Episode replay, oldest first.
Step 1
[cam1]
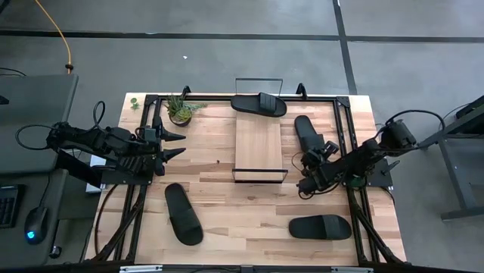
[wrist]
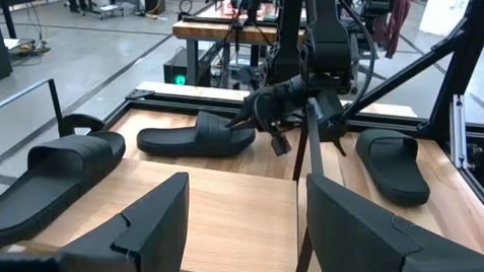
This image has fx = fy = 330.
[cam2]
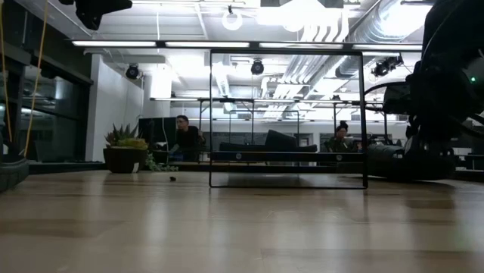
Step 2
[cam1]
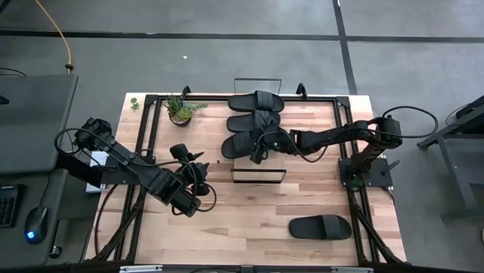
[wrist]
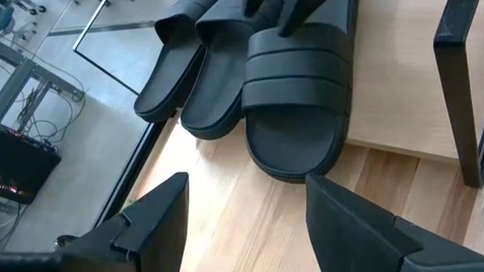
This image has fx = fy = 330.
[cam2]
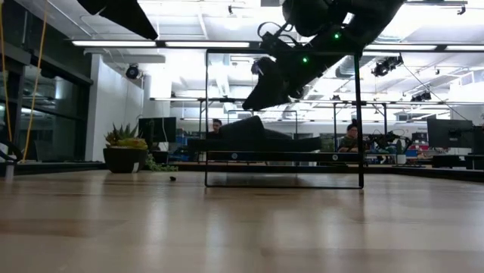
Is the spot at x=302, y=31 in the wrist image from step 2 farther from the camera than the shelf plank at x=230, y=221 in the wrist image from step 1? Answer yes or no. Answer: no
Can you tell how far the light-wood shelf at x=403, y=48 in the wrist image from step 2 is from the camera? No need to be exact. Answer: 314 mm
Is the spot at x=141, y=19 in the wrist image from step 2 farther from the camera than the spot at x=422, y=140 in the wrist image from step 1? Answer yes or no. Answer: yes
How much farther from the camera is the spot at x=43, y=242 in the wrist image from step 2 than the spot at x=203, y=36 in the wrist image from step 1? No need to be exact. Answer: 439 mm
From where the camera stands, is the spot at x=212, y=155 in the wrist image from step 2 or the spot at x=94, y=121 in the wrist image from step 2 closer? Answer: the spot at x=212, y=155 in the wrist image from step 2
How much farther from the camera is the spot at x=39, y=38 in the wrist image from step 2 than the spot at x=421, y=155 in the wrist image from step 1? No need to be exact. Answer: 2999 mm
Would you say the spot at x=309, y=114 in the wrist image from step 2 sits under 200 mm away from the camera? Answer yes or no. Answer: no
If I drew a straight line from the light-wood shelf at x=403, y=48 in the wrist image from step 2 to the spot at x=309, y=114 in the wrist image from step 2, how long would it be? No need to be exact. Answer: 107 mm
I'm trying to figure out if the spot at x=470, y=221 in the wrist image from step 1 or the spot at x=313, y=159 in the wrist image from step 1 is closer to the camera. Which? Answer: the spot at x=313, y=159 in the wrist image from step 1
